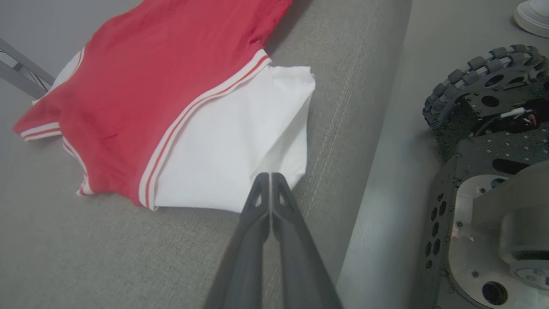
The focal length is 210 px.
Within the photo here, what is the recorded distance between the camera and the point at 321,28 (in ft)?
0.755

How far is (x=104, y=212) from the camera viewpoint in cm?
17.0

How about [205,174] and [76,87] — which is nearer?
[205,174]

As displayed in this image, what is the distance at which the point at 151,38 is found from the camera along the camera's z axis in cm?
25.8

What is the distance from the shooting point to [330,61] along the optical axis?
0.215 m

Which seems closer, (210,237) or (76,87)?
(210,237)

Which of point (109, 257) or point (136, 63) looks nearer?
point (109, 257)

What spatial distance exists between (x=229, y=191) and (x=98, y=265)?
0.379 ft

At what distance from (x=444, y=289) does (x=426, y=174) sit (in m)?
0.245

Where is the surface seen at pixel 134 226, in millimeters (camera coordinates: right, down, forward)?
(-109, 50, 160)

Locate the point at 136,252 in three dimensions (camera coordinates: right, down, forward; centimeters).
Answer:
(-10.2, 6.7, 15.1)

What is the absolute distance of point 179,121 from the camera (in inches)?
7.28

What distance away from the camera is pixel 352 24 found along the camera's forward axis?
0.777 ft

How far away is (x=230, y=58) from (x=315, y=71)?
0.292 ft

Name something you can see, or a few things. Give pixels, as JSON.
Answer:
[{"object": "shoe", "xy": [533, 17]}]

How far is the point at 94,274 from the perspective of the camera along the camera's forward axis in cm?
14.9

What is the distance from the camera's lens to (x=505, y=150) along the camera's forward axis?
1.004ft

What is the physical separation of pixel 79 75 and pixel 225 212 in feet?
0.917
